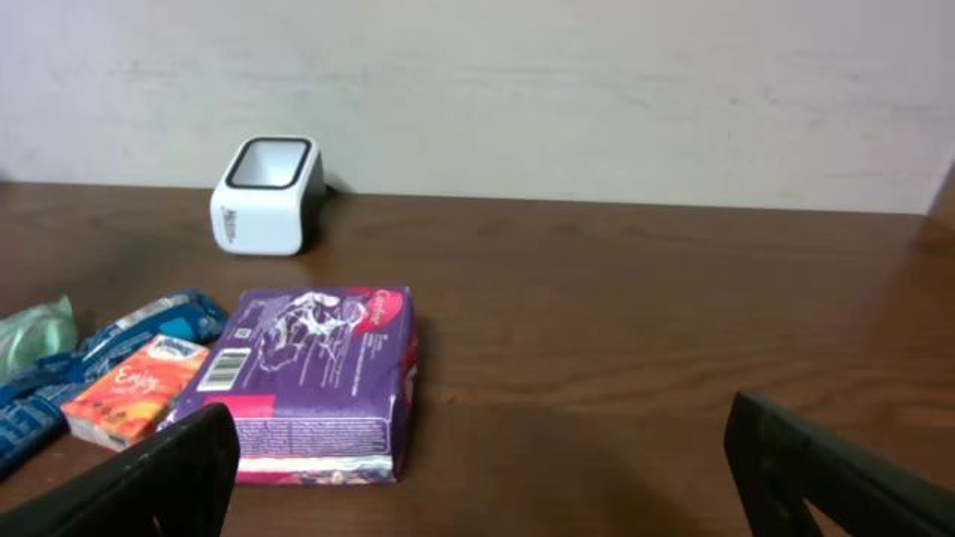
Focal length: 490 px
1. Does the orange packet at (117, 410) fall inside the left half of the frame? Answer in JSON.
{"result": "yes"}
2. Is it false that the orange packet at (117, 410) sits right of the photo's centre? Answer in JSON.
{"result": "yes"}
